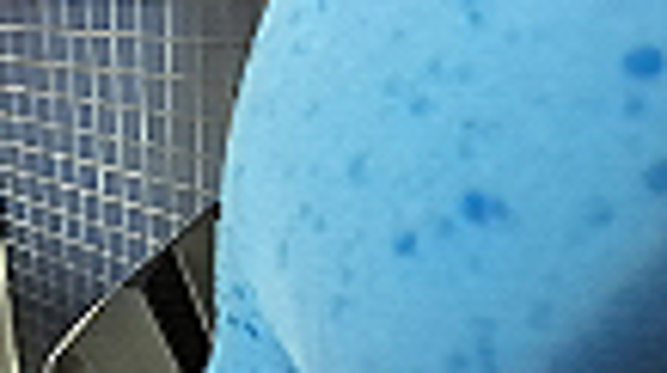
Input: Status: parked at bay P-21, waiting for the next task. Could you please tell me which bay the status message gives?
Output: The status message gives bay P-21.
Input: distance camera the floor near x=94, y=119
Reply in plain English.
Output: Looks like 817 mm.
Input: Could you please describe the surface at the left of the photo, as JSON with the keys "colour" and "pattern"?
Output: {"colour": "blue", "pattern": "grid of small tiles with pale lines"}
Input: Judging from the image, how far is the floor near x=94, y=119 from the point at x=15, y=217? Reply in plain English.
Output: Just about 341 mm.
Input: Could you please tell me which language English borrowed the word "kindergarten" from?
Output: English borrowed the word "kindergarten" from German.
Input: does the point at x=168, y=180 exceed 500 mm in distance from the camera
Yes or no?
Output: Yes.
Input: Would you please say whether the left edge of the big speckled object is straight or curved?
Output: Its left edge is curved.
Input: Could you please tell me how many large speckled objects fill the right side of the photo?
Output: There is one large speckled object.
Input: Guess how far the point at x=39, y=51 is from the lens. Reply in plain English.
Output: I'd say 841 mm.
